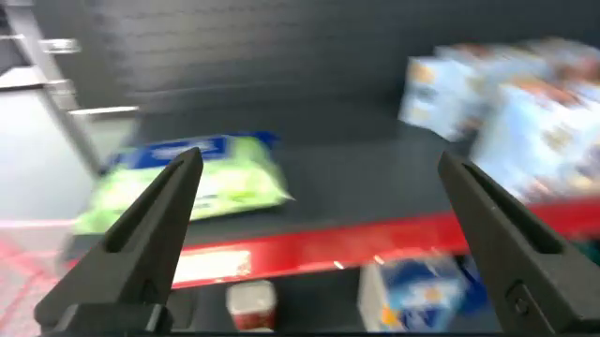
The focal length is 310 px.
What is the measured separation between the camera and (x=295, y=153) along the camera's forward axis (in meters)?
0.411

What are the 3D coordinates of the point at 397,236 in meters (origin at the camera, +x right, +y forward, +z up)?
(0.099, 0.311, -0.062)

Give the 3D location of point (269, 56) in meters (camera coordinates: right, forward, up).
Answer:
(-0.047, 0.496, 0.190)

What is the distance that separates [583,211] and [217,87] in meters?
0.509

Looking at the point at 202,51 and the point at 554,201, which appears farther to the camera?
the point at 202,51

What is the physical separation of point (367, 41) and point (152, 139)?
372 mm

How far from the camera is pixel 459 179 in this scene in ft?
0.358

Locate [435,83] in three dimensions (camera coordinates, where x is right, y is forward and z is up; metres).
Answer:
(0.182, 0.412, 0.122)

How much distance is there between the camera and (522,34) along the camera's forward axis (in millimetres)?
537

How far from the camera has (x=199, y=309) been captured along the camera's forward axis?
69.7 cm

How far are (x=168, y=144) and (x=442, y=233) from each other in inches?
11.90

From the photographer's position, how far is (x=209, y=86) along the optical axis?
0.508 metres

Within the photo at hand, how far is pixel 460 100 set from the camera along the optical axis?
1.299 ft

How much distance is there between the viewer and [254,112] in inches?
20.10

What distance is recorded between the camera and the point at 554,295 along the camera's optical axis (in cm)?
6.9

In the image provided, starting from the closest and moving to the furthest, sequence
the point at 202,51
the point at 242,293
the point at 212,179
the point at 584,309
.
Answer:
the point at 584,309
the point at 212,179
the point at 202,51
the point at 242,293

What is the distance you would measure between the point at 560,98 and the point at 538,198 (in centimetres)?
10.3

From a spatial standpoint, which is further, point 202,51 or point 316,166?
point 202,51

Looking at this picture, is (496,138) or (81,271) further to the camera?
(496,138)

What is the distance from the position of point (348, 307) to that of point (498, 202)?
64.5cm

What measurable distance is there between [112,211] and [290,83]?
0.342m

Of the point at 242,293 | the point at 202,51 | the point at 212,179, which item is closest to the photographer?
the point at 212,179

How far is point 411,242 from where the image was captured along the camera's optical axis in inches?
12.33
